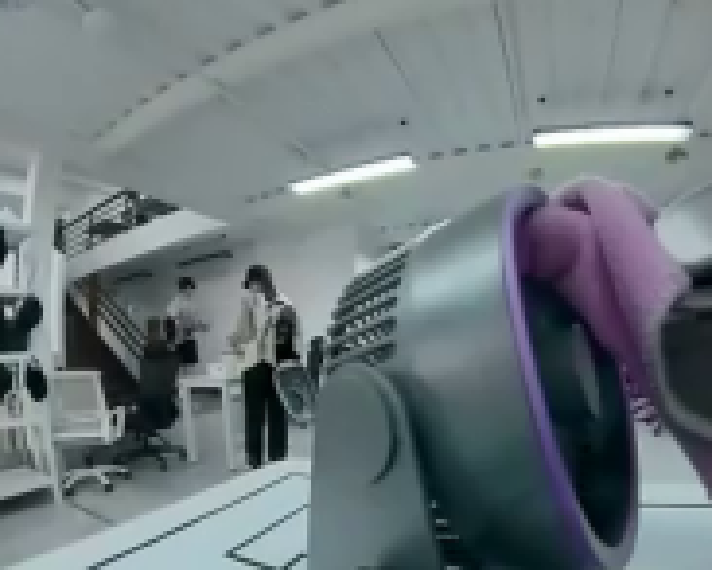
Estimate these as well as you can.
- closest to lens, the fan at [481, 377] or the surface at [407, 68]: fan at [481, 377]
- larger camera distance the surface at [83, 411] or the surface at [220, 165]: surface at [220, 165]
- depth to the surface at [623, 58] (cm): 218
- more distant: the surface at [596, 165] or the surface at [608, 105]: surface at [596, 165]
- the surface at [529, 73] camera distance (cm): 258
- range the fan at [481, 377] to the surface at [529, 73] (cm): 322
